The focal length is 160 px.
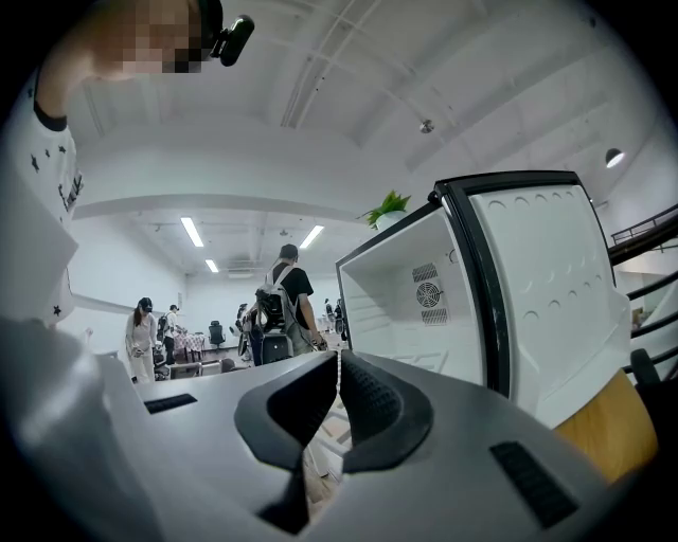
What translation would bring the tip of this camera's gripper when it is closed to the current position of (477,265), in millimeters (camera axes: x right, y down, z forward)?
(185, -60, 65)

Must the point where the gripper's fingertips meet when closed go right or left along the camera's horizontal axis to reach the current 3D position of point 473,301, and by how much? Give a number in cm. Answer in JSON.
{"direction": "right", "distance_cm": 21.0}

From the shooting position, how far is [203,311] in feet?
13.78

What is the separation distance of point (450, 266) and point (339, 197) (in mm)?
1620

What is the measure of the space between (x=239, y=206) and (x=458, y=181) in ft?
5.29

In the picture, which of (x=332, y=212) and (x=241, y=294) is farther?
(x=241, y=294)

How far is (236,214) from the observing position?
2.79 metres

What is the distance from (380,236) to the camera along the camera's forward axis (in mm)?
372

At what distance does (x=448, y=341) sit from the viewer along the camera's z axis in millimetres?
398

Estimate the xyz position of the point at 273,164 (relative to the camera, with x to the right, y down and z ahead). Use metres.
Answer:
(-0.690, -1.105, 1.415)

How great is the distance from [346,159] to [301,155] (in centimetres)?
71.4

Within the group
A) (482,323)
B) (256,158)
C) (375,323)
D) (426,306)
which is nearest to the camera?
(482,323)

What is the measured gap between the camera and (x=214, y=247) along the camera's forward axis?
11.604 ft

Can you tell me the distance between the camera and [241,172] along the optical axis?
1.22 metres

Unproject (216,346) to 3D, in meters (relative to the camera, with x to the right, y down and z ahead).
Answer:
(-4.030, 2.474, 4.169)

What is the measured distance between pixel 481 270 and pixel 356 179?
220.4 centimetres

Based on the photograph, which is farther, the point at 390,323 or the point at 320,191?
the point at 320,191

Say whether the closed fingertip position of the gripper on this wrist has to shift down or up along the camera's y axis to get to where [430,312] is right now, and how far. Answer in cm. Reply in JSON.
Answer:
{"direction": "down", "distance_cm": 7.8}

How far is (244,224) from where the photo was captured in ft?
10.29

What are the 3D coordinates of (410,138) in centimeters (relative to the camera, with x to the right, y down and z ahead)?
(118.8, -225.6, 212.9)

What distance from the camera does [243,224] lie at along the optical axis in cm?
312.7

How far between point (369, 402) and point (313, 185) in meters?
1.85

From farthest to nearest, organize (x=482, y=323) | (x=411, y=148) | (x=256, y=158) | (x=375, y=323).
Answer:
1. (x=411, y=148)
2. (x=256, y=158)
3. (x=375, y=323)
4. (x=482, y=323)

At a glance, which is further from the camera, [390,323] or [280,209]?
[280,209]

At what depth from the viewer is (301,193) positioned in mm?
1501

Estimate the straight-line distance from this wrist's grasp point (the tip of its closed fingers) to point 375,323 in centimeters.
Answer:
46.4

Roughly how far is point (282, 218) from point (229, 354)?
14.877 feet
